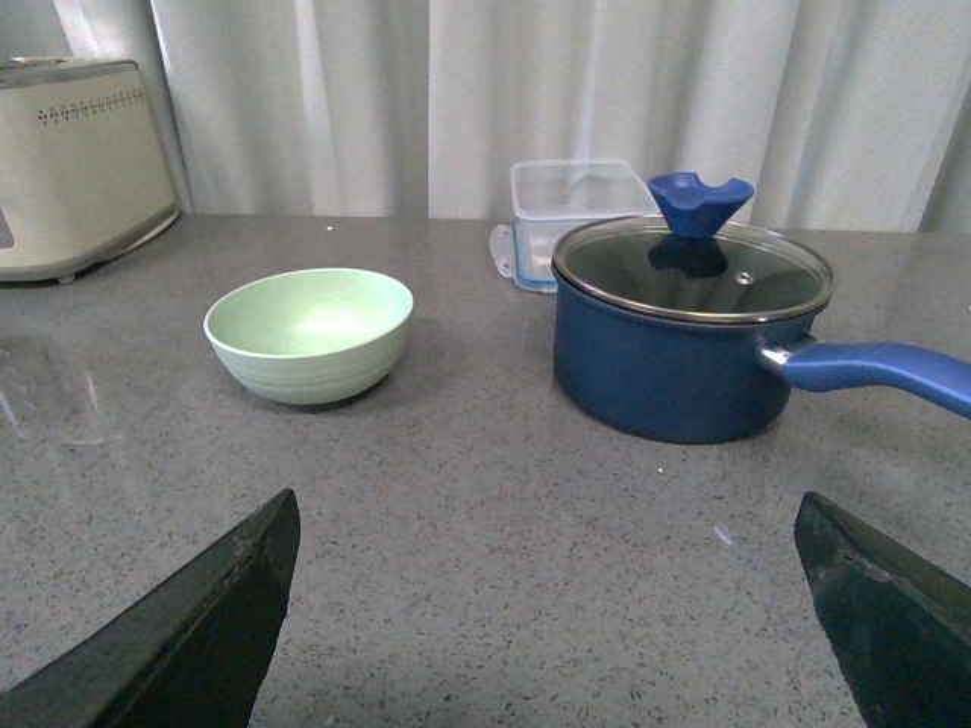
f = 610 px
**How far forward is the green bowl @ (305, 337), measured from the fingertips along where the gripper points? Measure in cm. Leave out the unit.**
32.2

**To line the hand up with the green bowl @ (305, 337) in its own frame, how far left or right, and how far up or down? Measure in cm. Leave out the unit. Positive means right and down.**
-14.2, 13.2

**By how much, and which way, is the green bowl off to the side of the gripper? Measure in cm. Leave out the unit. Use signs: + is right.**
-14.2

